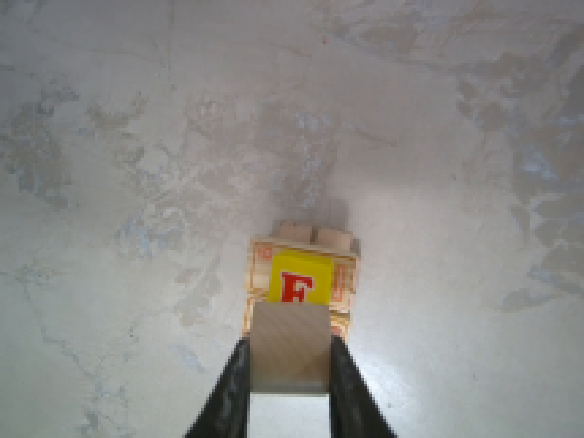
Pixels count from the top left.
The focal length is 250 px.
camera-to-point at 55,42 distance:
254 millimetres.
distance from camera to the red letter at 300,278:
117 millimetres.
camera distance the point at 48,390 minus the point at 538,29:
104 millimetres.
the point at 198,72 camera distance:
222 millimetres.
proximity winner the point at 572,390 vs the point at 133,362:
The point at 572,390.
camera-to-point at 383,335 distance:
199 millimetres.
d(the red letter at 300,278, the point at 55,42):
350 millimetres.
